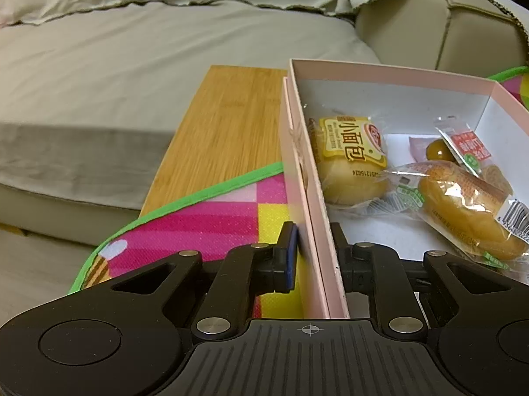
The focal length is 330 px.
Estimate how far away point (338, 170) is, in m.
0.192
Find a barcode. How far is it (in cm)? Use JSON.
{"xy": [517, 219], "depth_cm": 13.8}
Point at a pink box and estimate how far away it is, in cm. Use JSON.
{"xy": [433, 97], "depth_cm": 25.3}
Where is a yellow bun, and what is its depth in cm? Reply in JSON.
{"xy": [457, 198], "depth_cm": 16.0}
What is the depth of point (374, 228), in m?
0.186
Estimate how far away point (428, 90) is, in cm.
24.9
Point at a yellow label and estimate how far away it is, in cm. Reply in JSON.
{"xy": [352, 138], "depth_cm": 20.6}
